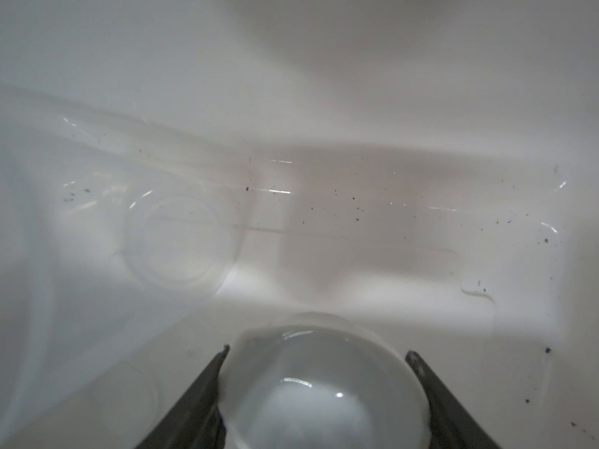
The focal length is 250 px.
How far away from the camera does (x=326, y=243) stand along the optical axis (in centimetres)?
13.5

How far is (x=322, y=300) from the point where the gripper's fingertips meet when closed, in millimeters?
45

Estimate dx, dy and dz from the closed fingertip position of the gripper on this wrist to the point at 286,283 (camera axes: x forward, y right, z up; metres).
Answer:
(0.046, -0.013, 0.020)

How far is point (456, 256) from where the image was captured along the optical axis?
12.6 centimetres

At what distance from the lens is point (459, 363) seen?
13.0 centimetres

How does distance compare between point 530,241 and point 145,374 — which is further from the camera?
point 145,374

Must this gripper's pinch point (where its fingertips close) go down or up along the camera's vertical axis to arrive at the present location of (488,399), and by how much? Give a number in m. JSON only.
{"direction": "down", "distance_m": 0.038}

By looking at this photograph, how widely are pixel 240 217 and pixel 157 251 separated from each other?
2.04 inches

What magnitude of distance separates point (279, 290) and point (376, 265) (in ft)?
0.18

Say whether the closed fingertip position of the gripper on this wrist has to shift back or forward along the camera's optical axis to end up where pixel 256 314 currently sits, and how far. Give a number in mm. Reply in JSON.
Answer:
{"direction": "forward", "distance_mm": 49}

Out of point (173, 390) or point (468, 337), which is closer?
point (468, 337)

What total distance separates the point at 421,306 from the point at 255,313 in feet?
0.30

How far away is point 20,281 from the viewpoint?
0.16 meters

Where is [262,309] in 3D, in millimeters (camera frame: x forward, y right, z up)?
(143, -20, -44)

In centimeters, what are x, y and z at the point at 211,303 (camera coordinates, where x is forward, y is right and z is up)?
(14.6, -4.9, -4.1)

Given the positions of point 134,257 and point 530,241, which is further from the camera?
point 134,257

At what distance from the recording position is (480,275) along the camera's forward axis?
125mm

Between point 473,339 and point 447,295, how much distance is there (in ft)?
0.09

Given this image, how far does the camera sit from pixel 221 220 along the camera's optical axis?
143mm

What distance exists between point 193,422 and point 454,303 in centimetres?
12.5

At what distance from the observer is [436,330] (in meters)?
0.13

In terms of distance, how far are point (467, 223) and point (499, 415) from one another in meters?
0.10

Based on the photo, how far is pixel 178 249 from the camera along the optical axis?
14.8cm

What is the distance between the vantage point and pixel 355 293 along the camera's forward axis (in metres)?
0.14

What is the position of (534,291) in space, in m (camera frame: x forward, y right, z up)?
(0.122, 0.122, -0.033)
